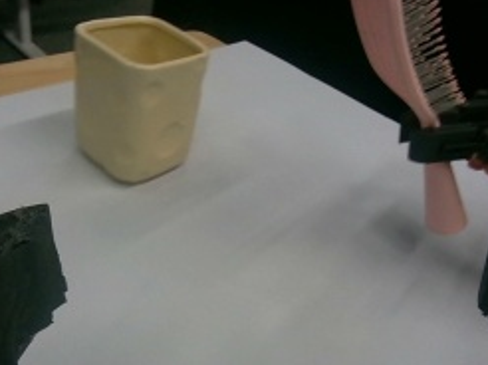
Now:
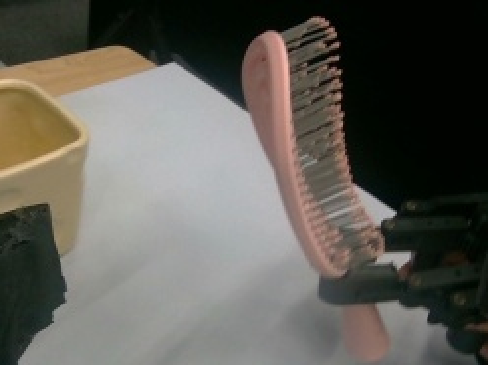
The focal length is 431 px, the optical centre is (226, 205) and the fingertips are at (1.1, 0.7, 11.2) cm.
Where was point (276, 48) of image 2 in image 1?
out of view
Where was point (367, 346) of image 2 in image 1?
[447, 216]
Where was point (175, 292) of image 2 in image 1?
[271, 198]
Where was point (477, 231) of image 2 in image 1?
out of view
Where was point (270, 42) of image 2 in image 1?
out of view
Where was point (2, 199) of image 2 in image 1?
[151, 90]
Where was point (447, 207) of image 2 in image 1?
out of view
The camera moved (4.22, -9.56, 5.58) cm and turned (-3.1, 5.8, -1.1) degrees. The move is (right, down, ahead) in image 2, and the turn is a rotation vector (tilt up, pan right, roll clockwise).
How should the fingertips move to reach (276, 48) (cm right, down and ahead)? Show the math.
In image 1: out of view, so can't triangulate
Estimated depth ≈ 16.3 cm
Right of the camera = (x - centre x) * depth / focal length = (276 - 226) * 16.3 / 431 = 1.9 cm
Down from the camera = (y - centre y) * depth / focal length = (48 - 205) * 16.3 / 431 = -5.9 cm
From the fingertips = (right, down, depth) - fingertips = (1.9, -5.9, 16.3) - (1.1, 0.7, 11.2) = (0.8, -6.6, 5.1) cm
Would closing now pinch that exact spot? no
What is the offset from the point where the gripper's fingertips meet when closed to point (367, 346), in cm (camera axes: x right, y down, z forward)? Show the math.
In image 1: (447, 216)
Lens distortion: small
With the camera's turn undone = (447, 216) rotated by (3.1, -5.8, 1.1) degrees = (394, 196)
Parallax in y = 196 - 346 = -150 px
Pixels from centre = 196 - 205 = -9 px
Depth = (focal length * move down - pixels from centre * move ahead) / parallax = (431 * (-9.56) - (-9) * 5.58) / (-150) = (-4120.36 - (-50.22)) / (-150) = -4070.14 / (-150) = 27.1 cm
Right of the camera = (x - centre x) * depth / focal length = (367 - 226) * 27.1 / 431 = 8.9 cm
Down from the camera = (y - centre y) * depth / focal length = (346 - 205) * 27.1 / 431 = 8.9 cm
From the fingertips = (right, down, depth) - fingertips = (8.9, 8.9, 27.1) - (1.1, 0.7, 11.2) = (7.8, 8.2, 15.9) cm
Would closing now pinch that exact spot? no
